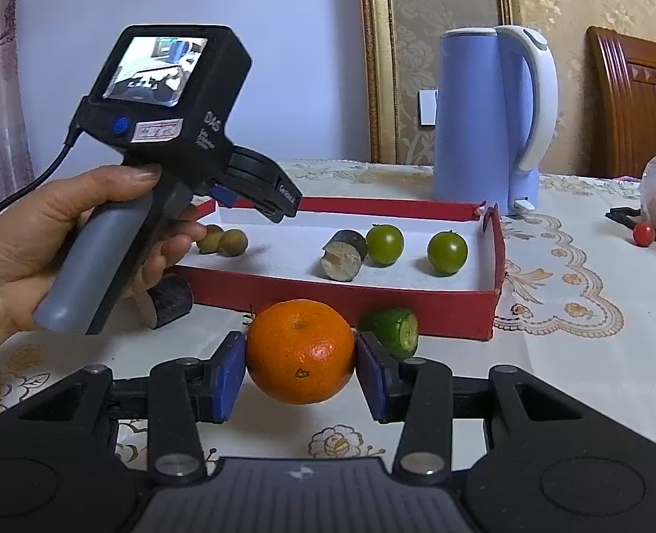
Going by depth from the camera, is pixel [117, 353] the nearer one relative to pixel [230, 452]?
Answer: no
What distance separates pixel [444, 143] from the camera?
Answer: The camera is 19.9 inches from pixel [444, 143].
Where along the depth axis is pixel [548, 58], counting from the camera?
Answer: Roughly 14.4 inches.
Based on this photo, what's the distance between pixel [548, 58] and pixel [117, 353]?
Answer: Approximately 19.2 inches.
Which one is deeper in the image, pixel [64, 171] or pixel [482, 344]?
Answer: I think pixel [64, 171].
